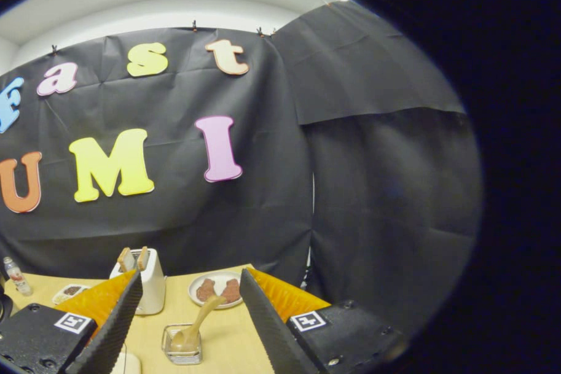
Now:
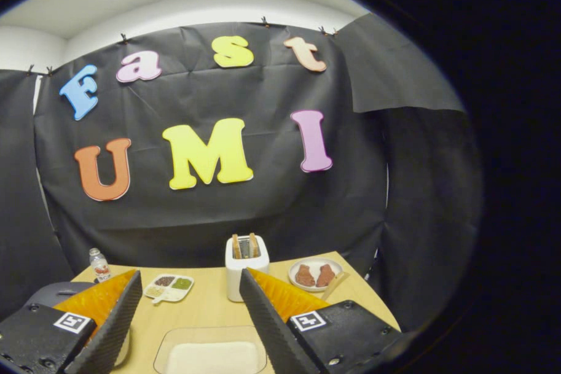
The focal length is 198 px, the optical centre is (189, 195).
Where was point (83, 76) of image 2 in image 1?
[12, 89]
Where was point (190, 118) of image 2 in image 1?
[95, 130]
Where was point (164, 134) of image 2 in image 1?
[71, 147]
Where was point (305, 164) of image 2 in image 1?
[208, 173]
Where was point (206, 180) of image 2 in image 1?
[108, 192]
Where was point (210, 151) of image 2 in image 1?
[111, 163]
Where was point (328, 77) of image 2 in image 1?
[248, 79]
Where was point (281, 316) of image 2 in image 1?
on the gripper
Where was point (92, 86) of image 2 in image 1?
[17, 99]
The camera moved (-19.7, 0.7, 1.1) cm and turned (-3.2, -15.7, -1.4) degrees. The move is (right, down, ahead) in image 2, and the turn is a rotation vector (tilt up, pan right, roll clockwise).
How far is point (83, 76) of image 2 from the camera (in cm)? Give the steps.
In image 1: (12, 89)
Lens distortion: too large to triangulate
Estimated depth ≈ 77.9 cm
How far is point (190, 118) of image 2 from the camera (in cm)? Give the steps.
In image 1: (95, 130)
Lens distortion: too large to triangulate
Estimated depth ≈ 83.2 cm
